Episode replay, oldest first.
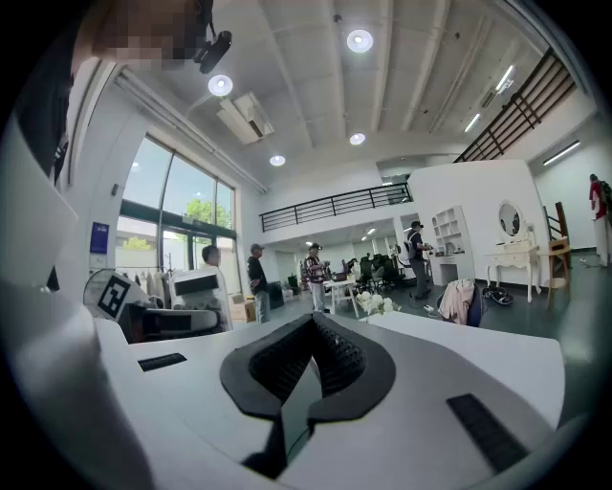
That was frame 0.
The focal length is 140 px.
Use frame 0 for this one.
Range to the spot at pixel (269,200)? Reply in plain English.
The spot at pixel (269,200) sits 5.87 metres from the camera.
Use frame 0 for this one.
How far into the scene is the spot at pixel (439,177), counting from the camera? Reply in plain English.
The spot at pixel (439,177) lies at roughly 2.87 metres from the camera.
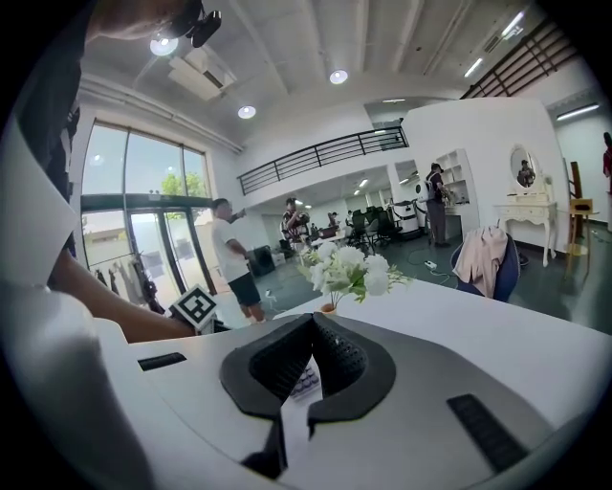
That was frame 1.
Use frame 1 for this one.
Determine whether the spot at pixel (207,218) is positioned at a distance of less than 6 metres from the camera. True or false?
true
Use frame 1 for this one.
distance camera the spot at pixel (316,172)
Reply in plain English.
The spot at pixel (316,172) appears at a camera distance of 4.38 metres.
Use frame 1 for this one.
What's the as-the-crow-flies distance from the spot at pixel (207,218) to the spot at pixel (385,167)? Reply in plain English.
The spot at pixel (207,218) and the spot at pixel (385,167) sit about 5.77 metres from each other.
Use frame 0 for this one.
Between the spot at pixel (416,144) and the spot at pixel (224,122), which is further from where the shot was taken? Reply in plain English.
Comparing the spot at pixel (416,144) and the spot at pixel (224,122), the more distant object is the spot at pixel (416,144).
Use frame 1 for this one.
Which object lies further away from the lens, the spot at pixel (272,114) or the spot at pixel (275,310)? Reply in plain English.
From the camera's viewpoint, the farther of the spot at pixel (272,114) and the spot at pixel (275,310) is the spot at pixel (272,114).
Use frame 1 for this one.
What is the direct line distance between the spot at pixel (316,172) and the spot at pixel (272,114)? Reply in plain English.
In the real scene, the spot at pixel (316,172) and the spot at pixel (272,114) are separated by 2.97 metres, point to point.
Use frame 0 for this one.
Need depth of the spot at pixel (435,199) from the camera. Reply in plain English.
From the look of it, the spot at pixel (435,199) is 3.24 metres from the camera.
